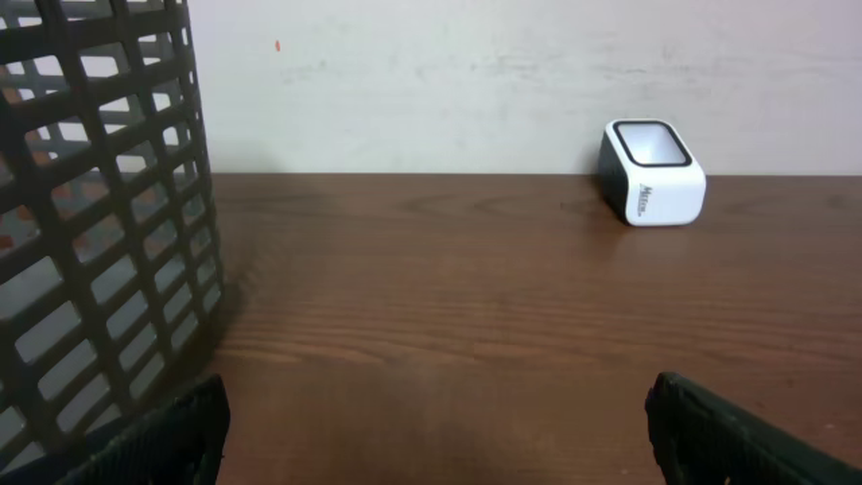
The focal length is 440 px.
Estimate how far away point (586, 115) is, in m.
0.582
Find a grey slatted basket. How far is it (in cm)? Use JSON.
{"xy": [112, 280], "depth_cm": 20.9}
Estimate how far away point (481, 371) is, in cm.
31.5
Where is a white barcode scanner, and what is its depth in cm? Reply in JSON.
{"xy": [651, 173], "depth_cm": 46.4}
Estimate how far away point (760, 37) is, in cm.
52.9
